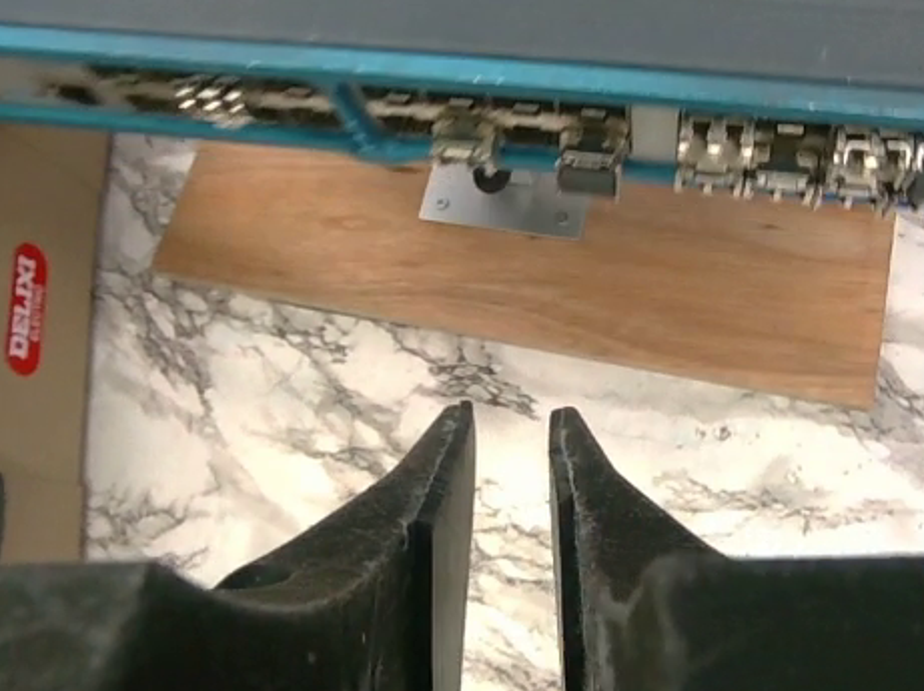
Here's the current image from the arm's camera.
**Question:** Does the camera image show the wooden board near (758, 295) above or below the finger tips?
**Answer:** above

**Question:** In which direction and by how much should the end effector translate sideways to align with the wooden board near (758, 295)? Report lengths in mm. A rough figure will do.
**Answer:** right: 125 mm

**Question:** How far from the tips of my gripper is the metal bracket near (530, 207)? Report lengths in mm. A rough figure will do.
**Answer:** 329 mm

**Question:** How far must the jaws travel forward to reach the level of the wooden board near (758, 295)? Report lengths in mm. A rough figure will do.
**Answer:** 207 mm

